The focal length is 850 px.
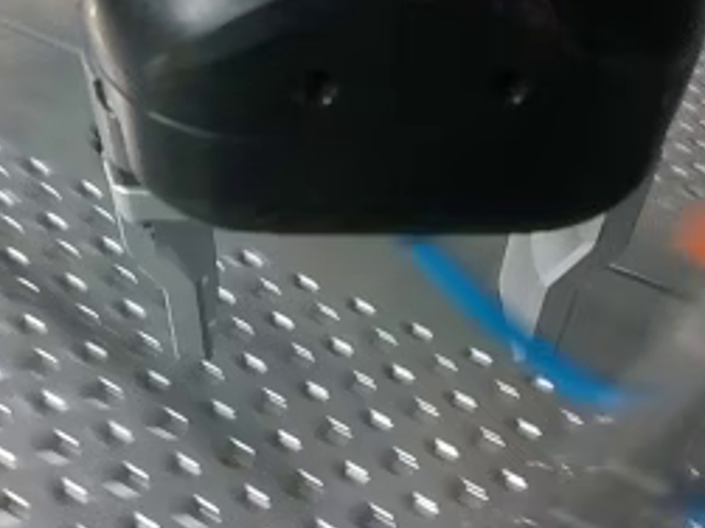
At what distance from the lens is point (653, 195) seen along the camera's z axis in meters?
0.359

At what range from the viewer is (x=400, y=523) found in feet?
0.702

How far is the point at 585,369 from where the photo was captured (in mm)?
274

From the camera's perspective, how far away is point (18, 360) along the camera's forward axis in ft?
0.729

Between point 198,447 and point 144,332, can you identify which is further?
point 144,332

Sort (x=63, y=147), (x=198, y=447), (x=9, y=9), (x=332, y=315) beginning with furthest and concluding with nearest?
1. (x=9, y=9)
2. (x=63, y=147)
3. (x=332, y=315)
4. (x=198, y=447)

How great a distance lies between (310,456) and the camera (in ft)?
0.731

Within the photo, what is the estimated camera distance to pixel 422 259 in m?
0.295

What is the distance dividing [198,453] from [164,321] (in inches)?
1.86

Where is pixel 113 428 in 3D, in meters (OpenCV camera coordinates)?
(-0.061, 0.042, 0.215)

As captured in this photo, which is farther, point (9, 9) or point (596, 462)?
point (9, 9)

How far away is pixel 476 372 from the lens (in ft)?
0.856

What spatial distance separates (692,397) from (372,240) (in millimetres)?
114

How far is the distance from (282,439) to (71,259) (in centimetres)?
8.7

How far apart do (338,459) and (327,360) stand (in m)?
0.035

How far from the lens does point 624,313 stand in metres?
0.300

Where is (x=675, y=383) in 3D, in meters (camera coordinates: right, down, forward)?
(0.103, 0.038, 0.279)

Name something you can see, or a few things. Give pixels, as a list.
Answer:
- blue cable (515, 344)
